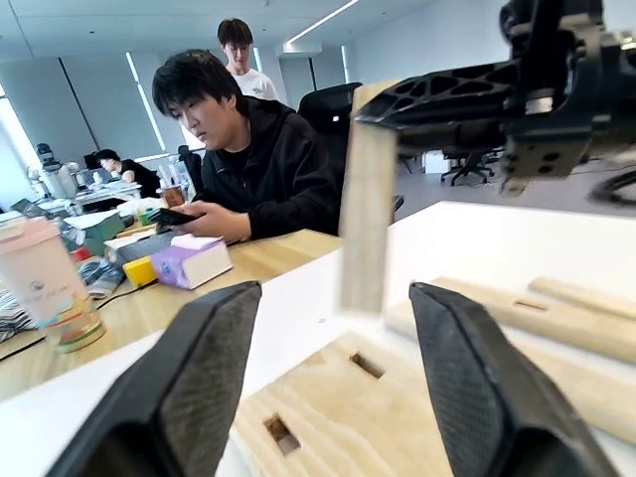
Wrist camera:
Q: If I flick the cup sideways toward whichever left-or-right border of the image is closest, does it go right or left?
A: Left.
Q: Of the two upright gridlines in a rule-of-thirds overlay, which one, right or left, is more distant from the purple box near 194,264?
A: Right.
